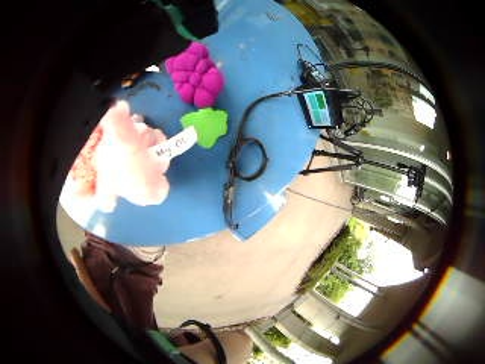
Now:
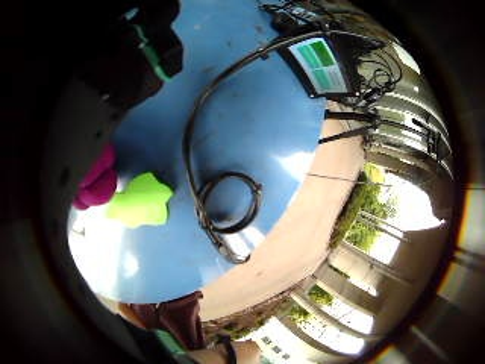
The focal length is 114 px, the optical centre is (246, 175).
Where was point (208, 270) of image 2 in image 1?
[204, 217]
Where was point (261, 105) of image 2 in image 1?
[280, 120]
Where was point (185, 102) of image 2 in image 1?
[250, 100]
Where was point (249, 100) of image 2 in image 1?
[276, 115]
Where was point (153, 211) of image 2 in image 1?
[214, 133]
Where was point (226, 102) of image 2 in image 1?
[266, 110]
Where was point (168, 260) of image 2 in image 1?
[184, 183]
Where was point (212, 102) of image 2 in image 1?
[261, 106]
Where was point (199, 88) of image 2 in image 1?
[257, 97]
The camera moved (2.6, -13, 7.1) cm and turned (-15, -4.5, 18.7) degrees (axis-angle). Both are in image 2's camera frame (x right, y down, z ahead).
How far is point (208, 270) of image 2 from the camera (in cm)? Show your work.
Match in image 1: (204, 217)
Lens distortion: too large to triangulate
Depth by eye ~ 16.6 cm
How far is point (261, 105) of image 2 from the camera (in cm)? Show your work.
Match in image 1: (280, 120)
Lens distortion: too large to triangulate
Depth by eye ~ 14.0 cm
